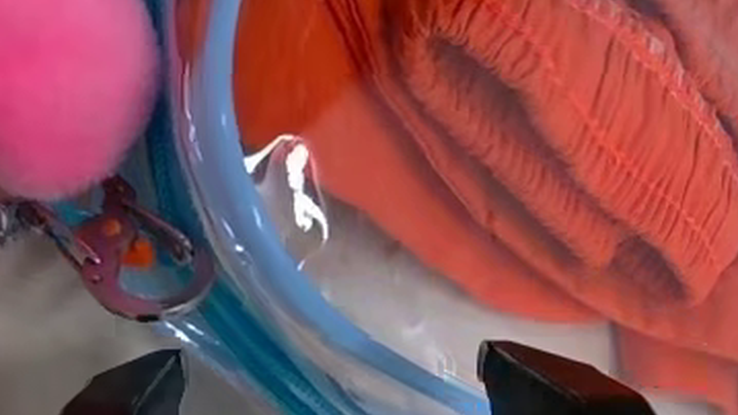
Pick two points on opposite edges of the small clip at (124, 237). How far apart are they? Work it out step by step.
True size: about 1.2 cm
Endpoints: (83, 279), (150, 212)
Size in pixels = sqrt((150 - 83)^2 + (279 - 212)^2) = 95 px
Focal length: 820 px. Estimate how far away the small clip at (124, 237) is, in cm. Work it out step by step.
Depth = focal length * true size / size in pixels = 820 * 1.2 / 95 = 10.4 cm
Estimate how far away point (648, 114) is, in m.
0.133
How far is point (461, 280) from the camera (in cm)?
14.7
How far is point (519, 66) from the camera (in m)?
0.118
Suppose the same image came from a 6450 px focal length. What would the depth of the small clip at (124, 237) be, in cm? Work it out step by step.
Depth = focal length * true size / size in pixels = 6450 * 1.2 / 95 = 81.5 cm
